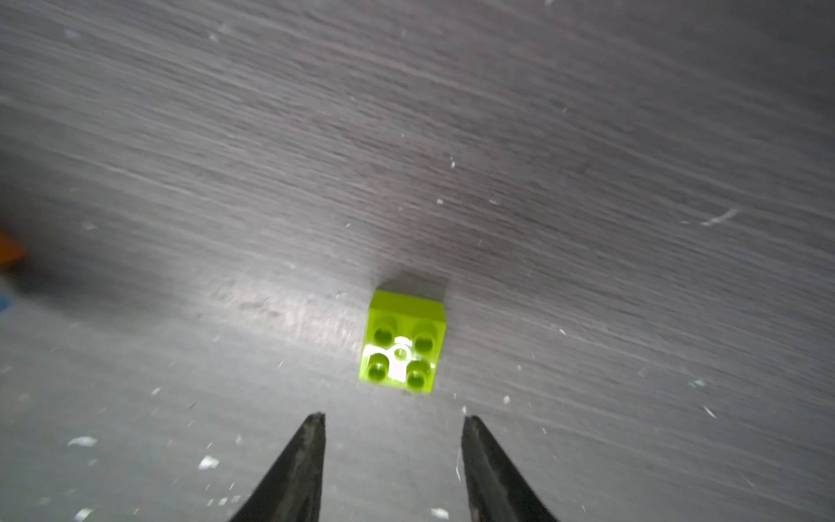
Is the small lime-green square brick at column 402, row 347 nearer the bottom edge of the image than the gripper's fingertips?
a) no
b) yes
a
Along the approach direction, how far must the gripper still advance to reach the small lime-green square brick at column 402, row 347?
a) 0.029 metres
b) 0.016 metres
a
